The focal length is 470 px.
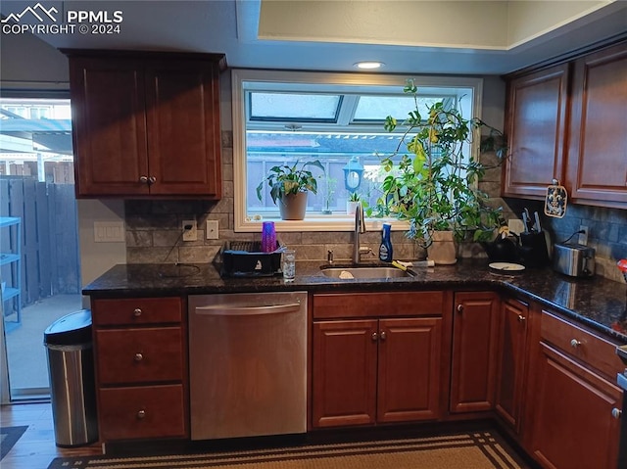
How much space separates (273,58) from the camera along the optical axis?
260 cm

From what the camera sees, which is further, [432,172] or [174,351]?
[432,172]

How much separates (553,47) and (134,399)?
2.76 m

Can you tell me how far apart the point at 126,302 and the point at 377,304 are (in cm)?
128

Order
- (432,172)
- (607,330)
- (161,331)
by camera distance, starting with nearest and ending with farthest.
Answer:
(607,330) → (161,331) → (432,172)

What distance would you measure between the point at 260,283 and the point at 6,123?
75.9 inches

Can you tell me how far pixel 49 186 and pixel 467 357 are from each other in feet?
8.95

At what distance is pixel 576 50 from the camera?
2.37 meters

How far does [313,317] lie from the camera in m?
2.48

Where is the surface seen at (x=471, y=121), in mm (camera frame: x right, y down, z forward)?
(993, -707, 2959)

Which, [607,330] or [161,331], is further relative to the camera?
[161,331]

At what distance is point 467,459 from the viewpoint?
244 centimetres

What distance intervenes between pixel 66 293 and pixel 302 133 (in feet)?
6.20

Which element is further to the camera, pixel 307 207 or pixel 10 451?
pixel 307 207

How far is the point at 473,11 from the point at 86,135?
213cm

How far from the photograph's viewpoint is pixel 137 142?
253 centimetres

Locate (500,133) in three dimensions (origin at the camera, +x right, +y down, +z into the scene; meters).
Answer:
(1.20, -0.65, 3.04)

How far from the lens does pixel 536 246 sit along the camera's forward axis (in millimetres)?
2832

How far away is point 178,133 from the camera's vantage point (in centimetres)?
255

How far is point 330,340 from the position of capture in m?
2.50

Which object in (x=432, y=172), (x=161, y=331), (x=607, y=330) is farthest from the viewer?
(x=432, y=172)

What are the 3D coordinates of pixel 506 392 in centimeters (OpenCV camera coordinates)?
(103, 84, 252)

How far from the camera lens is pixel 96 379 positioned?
239cm
